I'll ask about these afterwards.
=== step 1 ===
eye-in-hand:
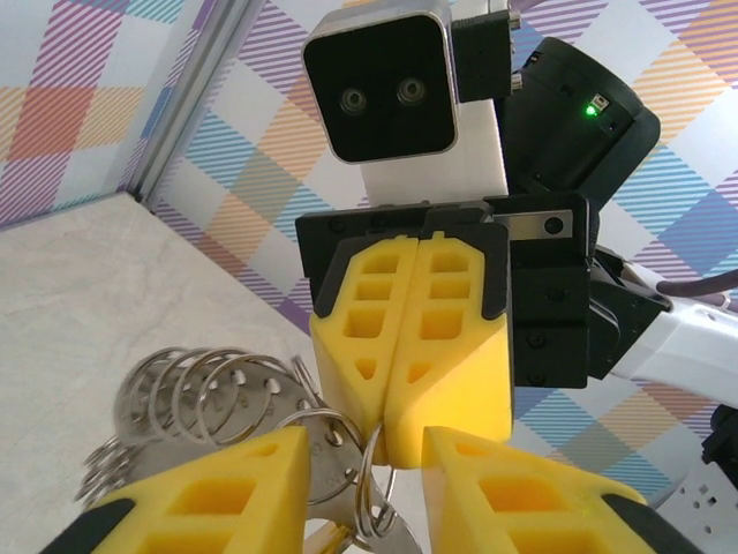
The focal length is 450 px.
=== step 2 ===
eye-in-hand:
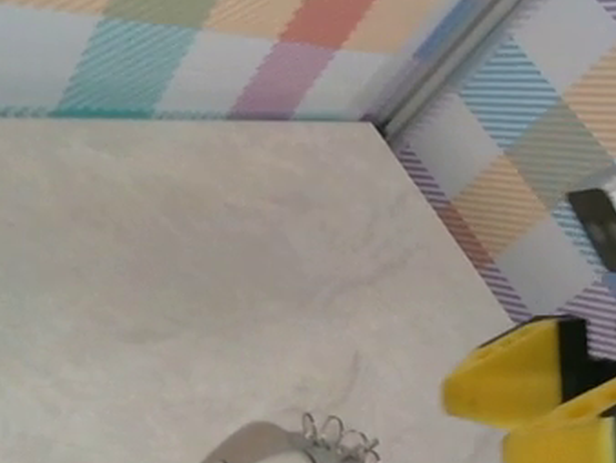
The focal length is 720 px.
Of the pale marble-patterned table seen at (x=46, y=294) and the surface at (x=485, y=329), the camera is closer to the pale marble-patterned table seen at (x=46, y=294).
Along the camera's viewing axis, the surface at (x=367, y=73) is 77 cm out.
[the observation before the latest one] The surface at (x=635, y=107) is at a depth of 20 cm.
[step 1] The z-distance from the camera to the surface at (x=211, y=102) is 67 cm.
